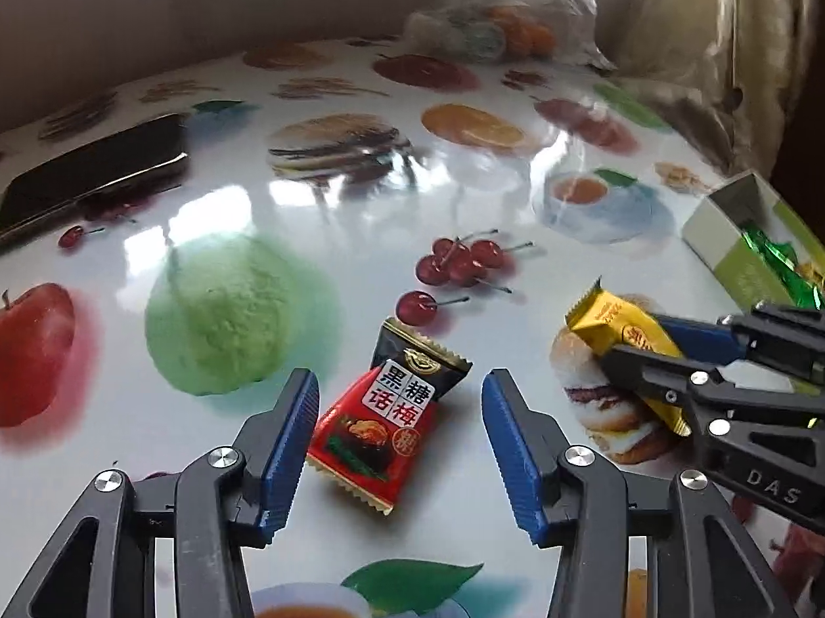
For the red snack packet versus the dark phone, closer to the camera is the red snack packet.
To grasp the red snack packet, the gripper must open about 1.2 in.
From the lens, the green-rimmed box is about 8.0 in away.
